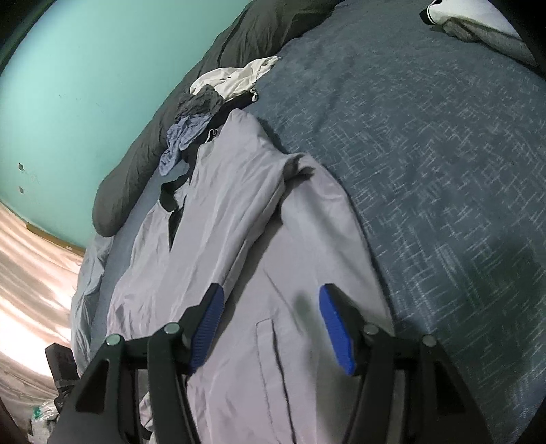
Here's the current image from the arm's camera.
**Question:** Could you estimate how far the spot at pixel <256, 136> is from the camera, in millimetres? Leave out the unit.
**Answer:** 247

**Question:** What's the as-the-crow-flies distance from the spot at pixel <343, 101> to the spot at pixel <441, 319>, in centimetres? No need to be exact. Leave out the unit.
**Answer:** 25

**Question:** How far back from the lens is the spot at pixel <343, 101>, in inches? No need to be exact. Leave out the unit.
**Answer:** 8

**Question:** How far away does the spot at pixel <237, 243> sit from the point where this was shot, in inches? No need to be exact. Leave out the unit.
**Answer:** 7

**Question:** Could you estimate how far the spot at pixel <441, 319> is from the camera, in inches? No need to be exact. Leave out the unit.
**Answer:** 3

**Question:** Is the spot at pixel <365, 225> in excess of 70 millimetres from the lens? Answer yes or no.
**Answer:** Yes.

